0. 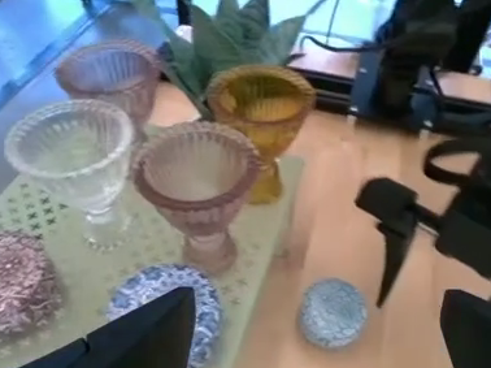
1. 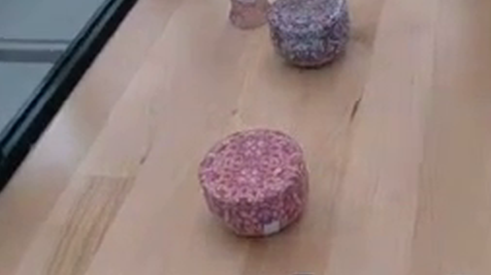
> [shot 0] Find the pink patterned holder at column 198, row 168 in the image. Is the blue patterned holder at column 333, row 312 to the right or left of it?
Right
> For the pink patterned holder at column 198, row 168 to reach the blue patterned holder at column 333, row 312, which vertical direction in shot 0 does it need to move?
Down
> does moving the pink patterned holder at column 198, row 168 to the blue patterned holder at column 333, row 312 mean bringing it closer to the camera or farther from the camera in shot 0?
Farther
